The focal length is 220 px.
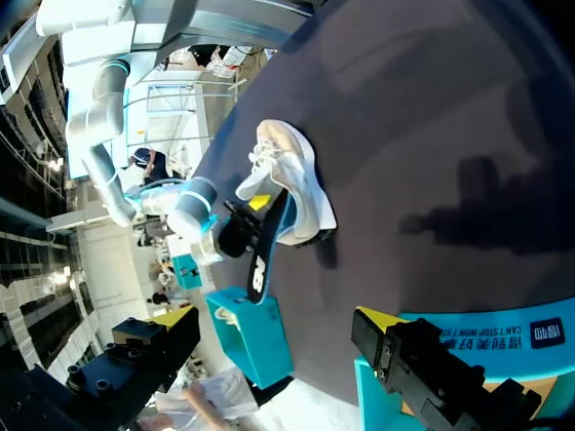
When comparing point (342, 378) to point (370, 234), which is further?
point (342, 378)

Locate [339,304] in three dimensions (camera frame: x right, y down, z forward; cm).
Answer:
(11.3, 18.9, 43.0)

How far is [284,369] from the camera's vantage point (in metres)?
0.60

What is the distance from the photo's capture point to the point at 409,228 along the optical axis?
0.972ft

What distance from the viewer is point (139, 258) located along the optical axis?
577.4 centimetres

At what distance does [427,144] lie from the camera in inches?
9.90

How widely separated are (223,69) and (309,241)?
98.09 inches

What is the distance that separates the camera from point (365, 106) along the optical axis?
1.043 feet

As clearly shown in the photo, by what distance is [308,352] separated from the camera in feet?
1.77

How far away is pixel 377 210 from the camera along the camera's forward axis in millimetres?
338

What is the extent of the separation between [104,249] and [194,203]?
7311 mm

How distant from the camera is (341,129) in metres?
0.37

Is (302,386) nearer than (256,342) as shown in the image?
No

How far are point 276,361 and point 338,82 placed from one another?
77.3cm

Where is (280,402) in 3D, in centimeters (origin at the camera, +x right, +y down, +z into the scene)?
(-6.4, 312.2, 263.1)

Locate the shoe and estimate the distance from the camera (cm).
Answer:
(294, 172), 39.7 cm

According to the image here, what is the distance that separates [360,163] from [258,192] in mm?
193

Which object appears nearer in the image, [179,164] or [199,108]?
[199,108]
